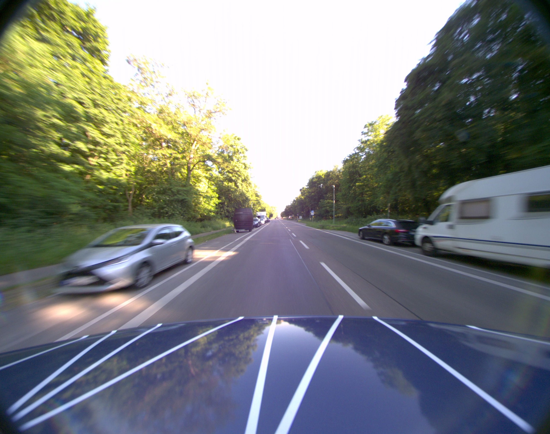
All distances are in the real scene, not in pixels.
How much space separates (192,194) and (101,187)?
8.53 m

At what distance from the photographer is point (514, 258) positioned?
15.5ft

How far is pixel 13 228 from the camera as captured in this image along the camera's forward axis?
25.4 ft

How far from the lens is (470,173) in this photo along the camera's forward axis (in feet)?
36.8

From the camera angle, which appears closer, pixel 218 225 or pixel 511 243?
pixel 511 243

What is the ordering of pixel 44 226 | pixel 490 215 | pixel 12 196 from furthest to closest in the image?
pixel 44 226 > pixel 12 196 > pixel 490 215

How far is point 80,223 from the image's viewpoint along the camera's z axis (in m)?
10.4

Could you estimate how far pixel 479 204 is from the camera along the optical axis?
560 centimetres

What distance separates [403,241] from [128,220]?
63.7 ft

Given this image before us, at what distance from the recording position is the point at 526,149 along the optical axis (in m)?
8.73

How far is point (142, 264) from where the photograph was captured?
175 inches

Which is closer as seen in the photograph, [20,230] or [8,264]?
[8,264]

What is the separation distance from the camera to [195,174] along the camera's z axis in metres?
29.5

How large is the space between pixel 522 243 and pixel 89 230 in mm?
18059

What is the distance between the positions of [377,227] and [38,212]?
1683cm

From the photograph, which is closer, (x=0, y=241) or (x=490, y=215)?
(x=490, y=215)

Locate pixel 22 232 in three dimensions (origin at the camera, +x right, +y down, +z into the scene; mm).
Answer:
(-10309, 525, 7862)

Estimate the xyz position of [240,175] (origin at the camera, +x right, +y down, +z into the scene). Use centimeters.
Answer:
(-772, -941, 4175)

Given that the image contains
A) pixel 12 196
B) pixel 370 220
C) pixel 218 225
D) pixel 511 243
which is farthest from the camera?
pixel 218 225

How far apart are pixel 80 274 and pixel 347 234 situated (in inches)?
663

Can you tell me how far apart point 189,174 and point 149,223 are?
10229 millimetres

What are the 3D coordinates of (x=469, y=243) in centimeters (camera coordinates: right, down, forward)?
(582, 73, 580)

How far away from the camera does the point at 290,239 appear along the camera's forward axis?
13896mm
